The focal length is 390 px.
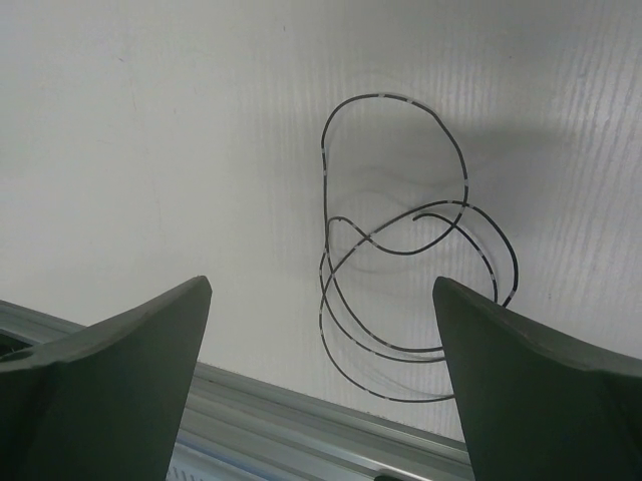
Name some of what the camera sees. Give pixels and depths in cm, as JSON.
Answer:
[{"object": "black coil", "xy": [396, 253], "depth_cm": 21.3}]

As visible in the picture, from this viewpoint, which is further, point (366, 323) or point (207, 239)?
point (207, 239)

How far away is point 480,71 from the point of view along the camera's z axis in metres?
0.168

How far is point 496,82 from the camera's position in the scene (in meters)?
0.167

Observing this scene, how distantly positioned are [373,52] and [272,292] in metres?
0.153

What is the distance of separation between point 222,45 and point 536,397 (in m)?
0.218

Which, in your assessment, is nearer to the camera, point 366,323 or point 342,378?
point 366,323

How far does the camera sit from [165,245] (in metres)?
0.284

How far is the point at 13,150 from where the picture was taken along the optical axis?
320 mm

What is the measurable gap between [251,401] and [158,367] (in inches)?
8.59

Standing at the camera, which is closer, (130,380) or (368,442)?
(130,380)

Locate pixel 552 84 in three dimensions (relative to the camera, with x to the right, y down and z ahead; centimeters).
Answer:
(9.5, -6.7, 16.0)

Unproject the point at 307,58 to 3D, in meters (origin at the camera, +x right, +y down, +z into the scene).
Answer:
(-0.007, -0.095, 0.197)

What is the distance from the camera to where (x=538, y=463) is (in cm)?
8.0

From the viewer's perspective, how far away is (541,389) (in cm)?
7.7

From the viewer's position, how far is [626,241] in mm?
168

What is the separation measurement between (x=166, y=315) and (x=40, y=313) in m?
0.374

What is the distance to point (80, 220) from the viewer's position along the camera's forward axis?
31.4 centimetres
